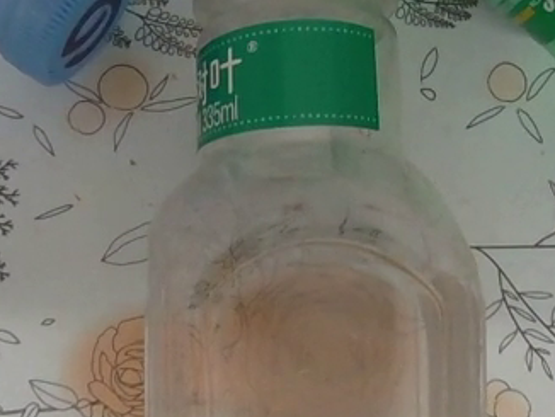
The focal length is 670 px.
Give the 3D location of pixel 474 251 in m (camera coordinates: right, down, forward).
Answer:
(0.047, 0.010, 0.160)

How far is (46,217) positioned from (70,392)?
42mm

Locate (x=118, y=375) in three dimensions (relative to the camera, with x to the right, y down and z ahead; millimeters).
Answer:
(-38, 40, 156)

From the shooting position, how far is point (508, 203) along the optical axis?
160 mm

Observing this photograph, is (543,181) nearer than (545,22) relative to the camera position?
No

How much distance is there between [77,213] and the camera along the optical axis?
0.158 meters

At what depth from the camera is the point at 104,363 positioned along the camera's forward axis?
0.512 feet

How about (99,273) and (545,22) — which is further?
(99,273)

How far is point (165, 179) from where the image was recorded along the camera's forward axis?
15.8cm

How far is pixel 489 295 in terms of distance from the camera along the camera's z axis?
0.159m

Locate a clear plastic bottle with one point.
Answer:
(314,349)

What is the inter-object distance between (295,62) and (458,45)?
59mm

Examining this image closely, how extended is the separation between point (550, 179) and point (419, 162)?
3.1 centimetres

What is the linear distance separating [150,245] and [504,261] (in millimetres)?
83

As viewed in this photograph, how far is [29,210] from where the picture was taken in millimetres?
158

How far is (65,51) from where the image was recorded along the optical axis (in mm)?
137

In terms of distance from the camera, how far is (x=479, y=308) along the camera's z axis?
157 millimetres
